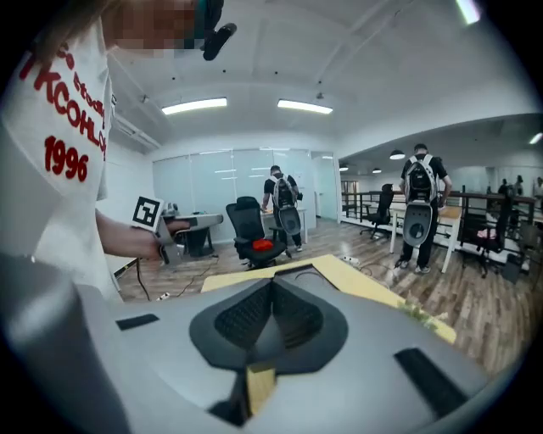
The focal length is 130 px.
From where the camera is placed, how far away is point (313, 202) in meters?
3.443

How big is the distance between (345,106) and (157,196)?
5445mm

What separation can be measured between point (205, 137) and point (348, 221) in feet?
15.154

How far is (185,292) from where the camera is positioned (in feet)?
4.239

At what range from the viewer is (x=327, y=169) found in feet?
11.538

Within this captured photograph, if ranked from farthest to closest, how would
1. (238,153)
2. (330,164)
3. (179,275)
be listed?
(330,164), (238,153), (179,275)

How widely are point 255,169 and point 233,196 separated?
2.832 feet

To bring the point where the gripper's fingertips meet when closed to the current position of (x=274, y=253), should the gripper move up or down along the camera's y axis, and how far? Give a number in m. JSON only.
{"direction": "down", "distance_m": 0.371}

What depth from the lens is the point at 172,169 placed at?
2642mm

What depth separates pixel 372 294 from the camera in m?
0.298

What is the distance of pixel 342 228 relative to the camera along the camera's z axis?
3.172 metres

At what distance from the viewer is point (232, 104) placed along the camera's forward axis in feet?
8.167

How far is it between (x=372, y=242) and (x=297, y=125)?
3.450 meters

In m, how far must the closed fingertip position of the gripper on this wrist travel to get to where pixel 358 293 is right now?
0.399

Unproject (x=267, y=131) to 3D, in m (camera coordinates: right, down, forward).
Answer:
(-0.106, -2.199, 3.009)

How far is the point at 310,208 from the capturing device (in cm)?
344.0

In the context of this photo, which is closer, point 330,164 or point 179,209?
point 179,209

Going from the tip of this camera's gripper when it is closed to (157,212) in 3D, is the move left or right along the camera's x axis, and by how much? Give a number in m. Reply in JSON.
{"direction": "left", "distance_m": 0.203}

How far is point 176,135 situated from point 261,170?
2493mm

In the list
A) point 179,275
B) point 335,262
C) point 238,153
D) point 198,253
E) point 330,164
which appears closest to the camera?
point 335,262

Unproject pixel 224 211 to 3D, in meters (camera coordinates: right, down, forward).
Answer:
(-1.149, -0.099, 3.004)

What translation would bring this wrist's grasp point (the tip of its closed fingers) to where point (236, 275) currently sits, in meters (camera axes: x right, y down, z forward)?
(-0.137, 0.194, 0.378)

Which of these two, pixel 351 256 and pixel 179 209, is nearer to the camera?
pixel 351 256

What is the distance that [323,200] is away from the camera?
12.220ft

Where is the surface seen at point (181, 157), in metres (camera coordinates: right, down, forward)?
(-2.266, -1.462, 2.653)

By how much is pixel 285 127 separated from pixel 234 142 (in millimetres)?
1439
